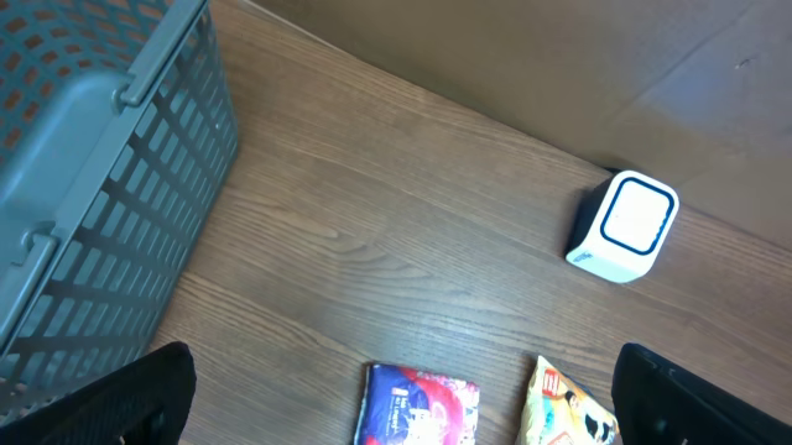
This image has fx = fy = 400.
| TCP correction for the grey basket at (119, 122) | left by 176 millimetres, up by 18 millimetres |
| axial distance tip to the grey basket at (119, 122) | 184 millimetres |
